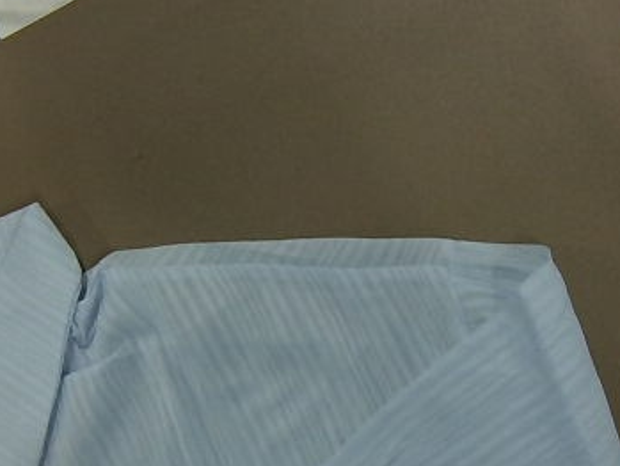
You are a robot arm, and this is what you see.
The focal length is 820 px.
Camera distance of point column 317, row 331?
roughly 33.5 cm

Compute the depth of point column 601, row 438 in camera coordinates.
roughly 29.0 cm

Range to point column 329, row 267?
roughly 33.5 cm

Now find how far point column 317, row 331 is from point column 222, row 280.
roughly 4.6 cm

